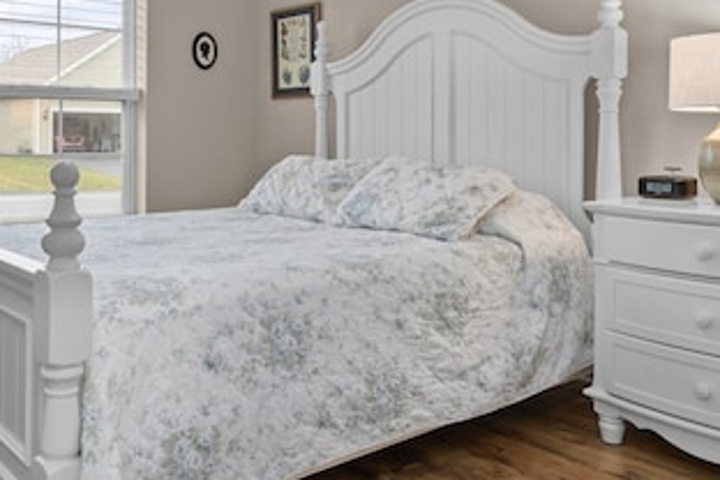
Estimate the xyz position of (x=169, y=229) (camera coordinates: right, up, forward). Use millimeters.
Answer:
(-729, 38, 2942)

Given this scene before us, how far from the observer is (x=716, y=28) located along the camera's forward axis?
9.79 feet

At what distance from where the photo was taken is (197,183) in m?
4.63

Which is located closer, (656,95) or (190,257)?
(190,257)

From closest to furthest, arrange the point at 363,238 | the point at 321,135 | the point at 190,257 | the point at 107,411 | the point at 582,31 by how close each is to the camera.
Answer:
1. the point at 107,411
2. the point at 190,257
3. the point at 363,238
4. the point at 582,31
5. the point at 321,135

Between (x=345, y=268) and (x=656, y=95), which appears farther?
(x=656, y=95)

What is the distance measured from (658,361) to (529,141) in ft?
3.44

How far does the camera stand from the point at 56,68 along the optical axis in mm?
3997

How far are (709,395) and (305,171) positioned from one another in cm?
175

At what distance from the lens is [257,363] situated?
2.02 metres

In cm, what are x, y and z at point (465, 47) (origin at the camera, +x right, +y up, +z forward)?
(46, 86, 354)

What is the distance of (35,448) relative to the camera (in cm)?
172

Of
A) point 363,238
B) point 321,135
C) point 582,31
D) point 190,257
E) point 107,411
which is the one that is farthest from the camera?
point 321,135

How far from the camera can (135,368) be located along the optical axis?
1.75 metres

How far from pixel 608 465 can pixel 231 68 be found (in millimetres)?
3081

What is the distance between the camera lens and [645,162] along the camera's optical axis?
3243 mm

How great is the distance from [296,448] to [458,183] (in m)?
1.24

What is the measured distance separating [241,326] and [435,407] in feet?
2.62

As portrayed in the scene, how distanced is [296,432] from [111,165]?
8.94ft

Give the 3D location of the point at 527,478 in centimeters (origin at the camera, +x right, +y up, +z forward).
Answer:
(48, -70, 256)

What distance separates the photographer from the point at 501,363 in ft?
8.96

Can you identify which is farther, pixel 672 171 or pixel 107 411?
pixel 672 171

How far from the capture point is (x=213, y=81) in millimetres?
4640
